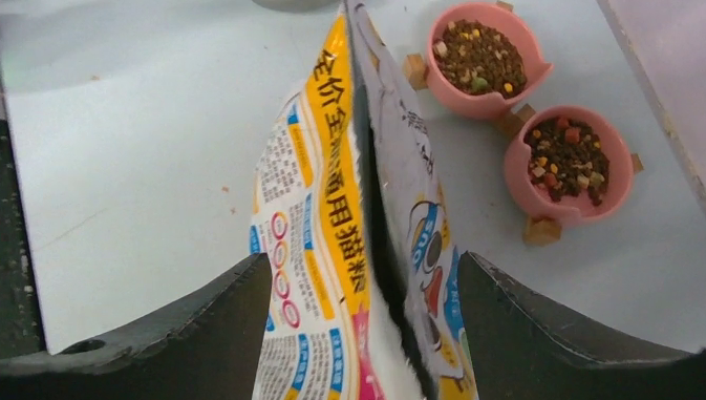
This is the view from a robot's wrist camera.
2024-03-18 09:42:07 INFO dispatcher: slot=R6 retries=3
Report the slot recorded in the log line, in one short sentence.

The slot recorded is R6.

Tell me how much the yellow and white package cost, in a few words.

Can't tell from the photo

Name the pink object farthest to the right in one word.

Bowl

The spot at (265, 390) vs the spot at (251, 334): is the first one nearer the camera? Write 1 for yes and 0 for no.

0

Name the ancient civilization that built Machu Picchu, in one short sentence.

The Inca built Machu Picchu.

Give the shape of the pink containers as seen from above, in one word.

Round

